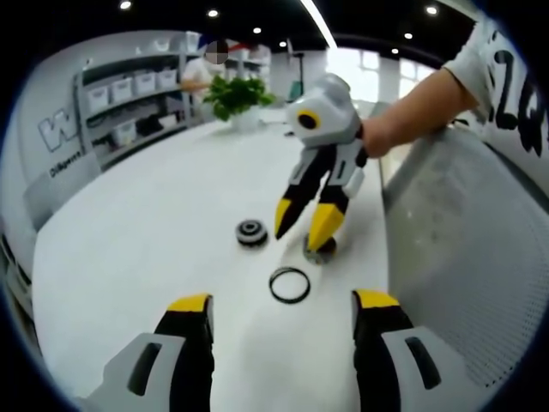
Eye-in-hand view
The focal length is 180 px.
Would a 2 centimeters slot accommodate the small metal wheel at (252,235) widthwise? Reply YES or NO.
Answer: NO
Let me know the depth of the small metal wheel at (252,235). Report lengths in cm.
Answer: 23.1 centimeters
